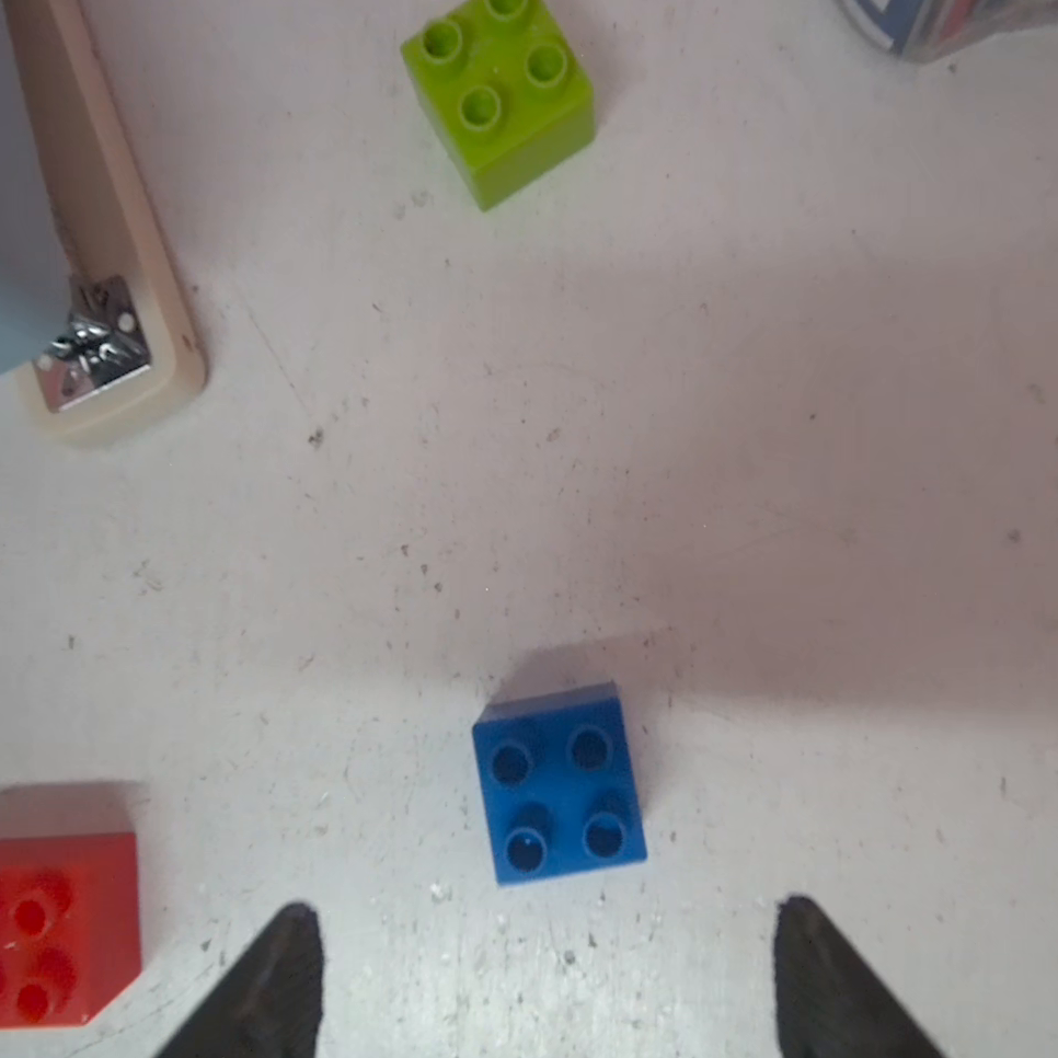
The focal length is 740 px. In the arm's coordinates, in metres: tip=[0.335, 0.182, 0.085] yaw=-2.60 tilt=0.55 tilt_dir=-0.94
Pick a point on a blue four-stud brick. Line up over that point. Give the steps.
Blue four-stud brick: pixel (560, 783)
Spot straight below the gripper: (576, 809)
Error right in the picture ≈ -0.003 m
Error up in the picture ≈ 0.004 m
Picture right, in the arm's axes = (cos(yaw), sin(yaw)) = (cos(-2.60), sin(-2.60)) = (-0.857, -0.516)
Picture up, in the arm's axes = (-sin(yaw), cos(yaw)) = (0.516, -0.857)
Move = error right * picture right + error up * picture up = -0.003 * (-0.857, -0.516) + 0.004 * (0.516, -0.857) = (0.005, -0.002) m
Target = tip + move = (0.335, 0.182) + (0.005, -0.002) = (0.340, 0.180) m
Length of the move = sqrt(0.005^2 + (-0.002)^2) = 0.005 m
Lined up before moving (within 0.02 m)? 0.005 < 0.02, so yes
